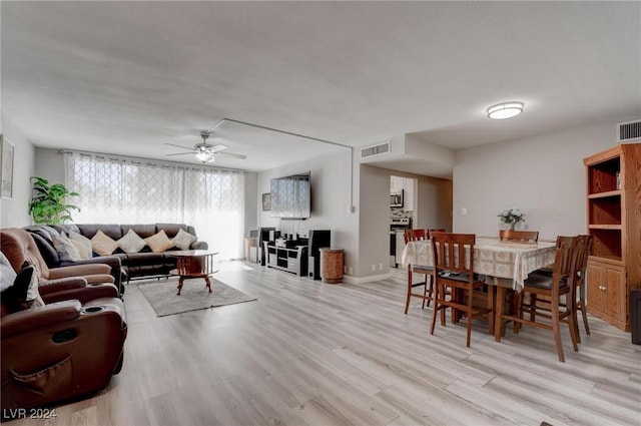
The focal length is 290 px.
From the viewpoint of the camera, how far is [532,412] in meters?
1.77

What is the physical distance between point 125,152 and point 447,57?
6.27 m

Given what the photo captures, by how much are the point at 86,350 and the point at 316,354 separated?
1.64 metres

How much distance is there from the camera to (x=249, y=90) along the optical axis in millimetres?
2994

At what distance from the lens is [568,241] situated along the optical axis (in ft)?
8.11

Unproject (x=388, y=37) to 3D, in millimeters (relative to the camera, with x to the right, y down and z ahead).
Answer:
(483, -1251, 2074)

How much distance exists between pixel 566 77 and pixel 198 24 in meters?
3.12

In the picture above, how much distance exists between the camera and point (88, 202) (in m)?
5.90

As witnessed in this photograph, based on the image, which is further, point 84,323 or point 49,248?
point 49,248

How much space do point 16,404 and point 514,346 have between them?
369 cm

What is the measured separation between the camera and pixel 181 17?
6.18 ft

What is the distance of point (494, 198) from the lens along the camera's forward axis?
491cm

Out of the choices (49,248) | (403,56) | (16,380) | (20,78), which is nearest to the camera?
(16,380)

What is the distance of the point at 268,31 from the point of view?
2023mm

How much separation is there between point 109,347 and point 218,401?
82 centimetres

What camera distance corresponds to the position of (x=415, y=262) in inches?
134

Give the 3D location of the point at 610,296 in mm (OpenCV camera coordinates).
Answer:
(3285, 942, 3293)

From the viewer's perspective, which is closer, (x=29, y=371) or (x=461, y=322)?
(x=29, y=371)

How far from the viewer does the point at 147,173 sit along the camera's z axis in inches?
259

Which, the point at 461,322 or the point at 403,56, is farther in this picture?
the point at 461,322

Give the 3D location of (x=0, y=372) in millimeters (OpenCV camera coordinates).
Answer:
(-1773, 882, 1610)

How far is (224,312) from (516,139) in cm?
506

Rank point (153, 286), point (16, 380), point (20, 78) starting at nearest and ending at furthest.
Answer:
point (16, 380)
point (20, 78)
point (153, 286)
